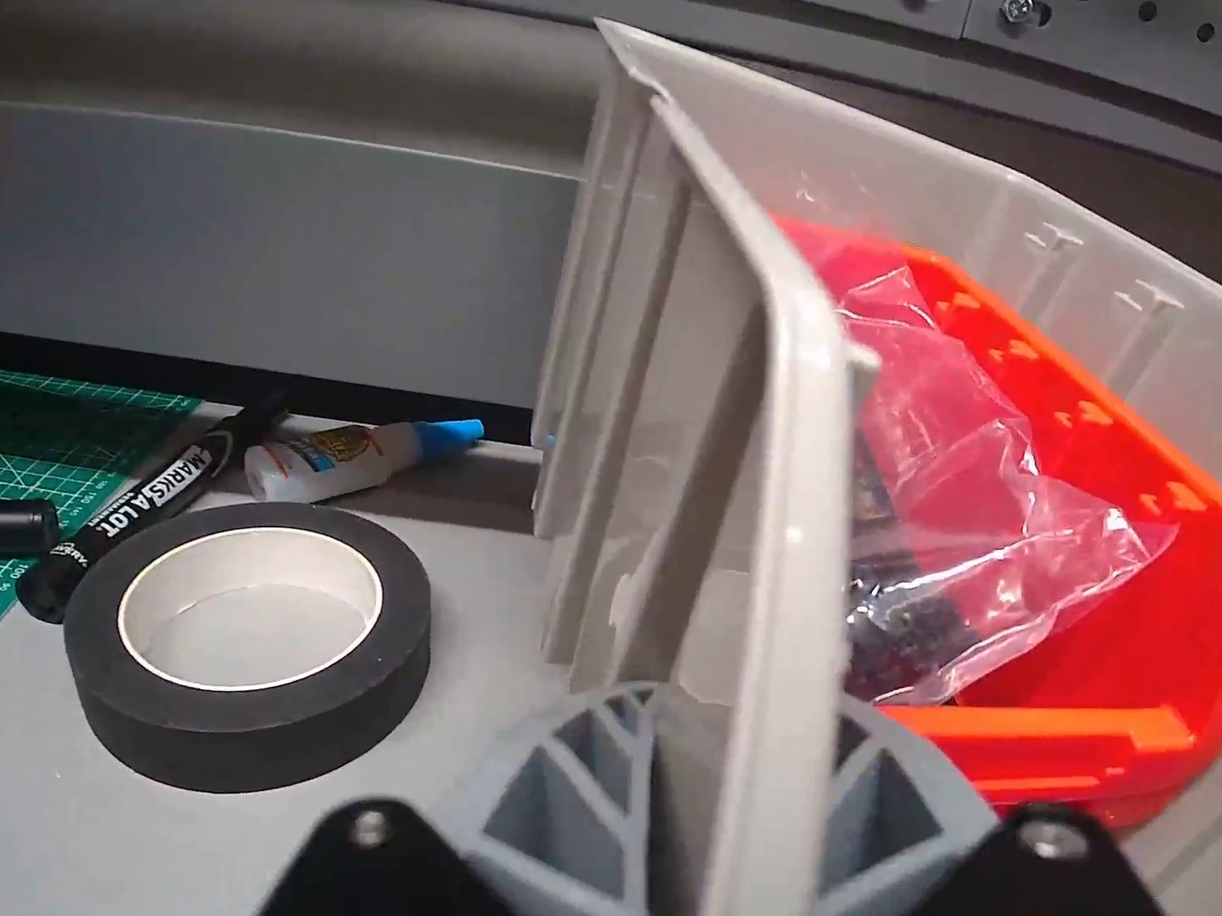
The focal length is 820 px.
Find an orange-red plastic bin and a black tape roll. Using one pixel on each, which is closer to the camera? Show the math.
Orange-red plastic bin: pixel (1203, 611), depth ≈ 15.2 cm
Black tape roll: pixel (248, 739), depth ≈ 20.7 cm
Compare the depths: 15.2 < 20.7
Answer: orange-red plastic bin
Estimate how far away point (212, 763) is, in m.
0.21
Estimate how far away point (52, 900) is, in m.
0.17
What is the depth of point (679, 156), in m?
0.12
